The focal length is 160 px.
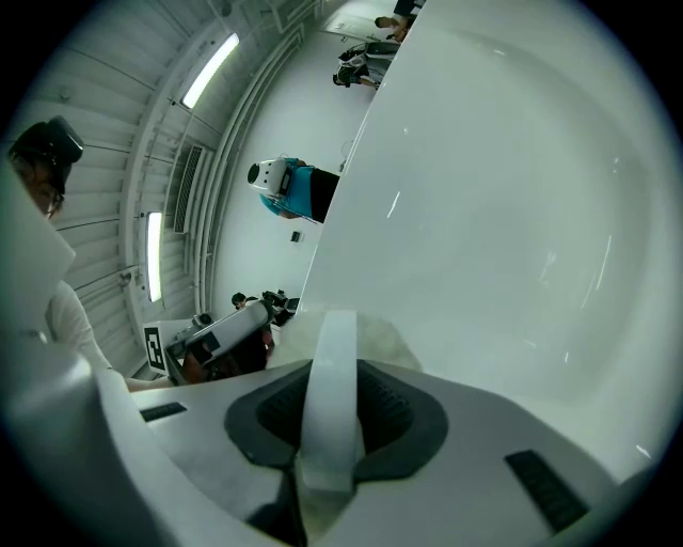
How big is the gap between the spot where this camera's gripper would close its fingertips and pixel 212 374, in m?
0.167

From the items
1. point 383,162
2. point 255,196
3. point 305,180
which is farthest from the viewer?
point 255,196

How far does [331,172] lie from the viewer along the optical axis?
2228 mm

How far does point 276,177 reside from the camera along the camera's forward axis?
3.771 feet

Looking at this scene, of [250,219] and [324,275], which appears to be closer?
[324,275]

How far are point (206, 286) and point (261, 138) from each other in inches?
112.43

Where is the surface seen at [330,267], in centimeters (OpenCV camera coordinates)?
(-1.6, -1.8, 21.9)

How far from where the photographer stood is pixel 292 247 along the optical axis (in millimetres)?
2618

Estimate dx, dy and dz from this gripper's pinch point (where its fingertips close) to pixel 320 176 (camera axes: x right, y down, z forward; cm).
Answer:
(-17.0, -92.9, 111.0)

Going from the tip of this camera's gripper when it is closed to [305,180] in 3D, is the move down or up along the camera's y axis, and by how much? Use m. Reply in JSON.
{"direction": "up", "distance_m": 0.907}

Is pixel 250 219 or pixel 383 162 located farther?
pixel 250 219

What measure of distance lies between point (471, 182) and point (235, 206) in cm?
313.6

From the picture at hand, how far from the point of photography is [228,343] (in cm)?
13.7

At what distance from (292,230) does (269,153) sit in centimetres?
133.5

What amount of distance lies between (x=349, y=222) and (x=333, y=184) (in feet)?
4.280

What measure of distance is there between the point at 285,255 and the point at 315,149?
5.899ft

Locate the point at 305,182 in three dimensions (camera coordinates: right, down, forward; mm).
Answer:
(-304, -838, 1229)

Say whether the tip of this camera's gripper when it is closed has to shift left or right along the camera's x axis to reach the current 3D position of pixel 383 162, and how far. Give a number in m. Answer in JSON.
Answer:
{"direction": "right", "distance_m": 0.060}

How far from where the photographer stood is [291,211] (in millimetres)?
1410

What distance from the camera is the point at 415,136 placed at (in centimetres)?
15.6

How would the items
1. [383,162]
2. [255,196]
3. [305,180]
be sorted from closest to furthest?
[383,162] < [305,180] < [255,196]

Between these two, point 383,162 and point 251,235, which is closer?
point 383,162

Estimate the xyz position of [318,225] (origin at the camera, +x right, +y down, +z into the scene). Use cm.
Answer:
(-37.4, -89.0, 251.5)

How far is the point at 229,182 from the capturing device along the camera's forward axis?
2101 mm

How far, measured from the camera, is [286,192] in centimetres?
128.8

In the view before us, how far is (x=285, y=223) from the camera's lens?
248.4 centimetres

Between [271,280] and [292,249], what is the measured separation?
2.306 feet
